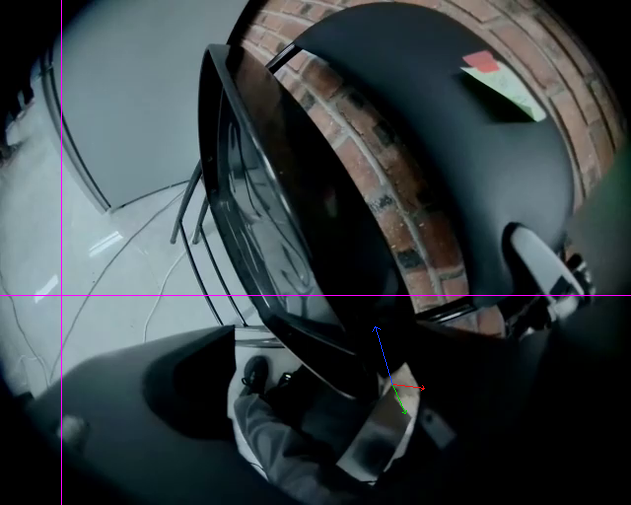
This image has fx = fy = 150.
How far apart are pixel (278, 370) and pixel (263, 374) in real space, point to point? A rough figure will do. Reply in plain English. Somewhere around 7 centimetres.
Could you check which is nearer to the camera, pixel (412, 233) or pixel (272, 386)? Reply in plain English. Pixel (412, 233) is nearer.
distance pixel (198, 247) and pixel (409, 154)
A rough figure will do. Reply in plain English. That's roughly 75 centimetres.
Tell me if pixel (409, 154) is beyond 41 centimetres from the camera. nope
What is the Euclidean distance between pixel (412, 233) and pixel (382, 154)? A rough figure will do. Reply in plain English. approx 13 centimetres
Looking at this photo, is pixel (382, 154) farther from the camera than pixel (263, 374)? nope
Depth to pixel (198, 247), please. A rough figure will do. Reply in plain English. Pixel (198, 247) sits about 54 centimetres away.
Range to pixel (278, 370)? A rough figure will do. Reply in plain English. Estimated at 58 centimetres.
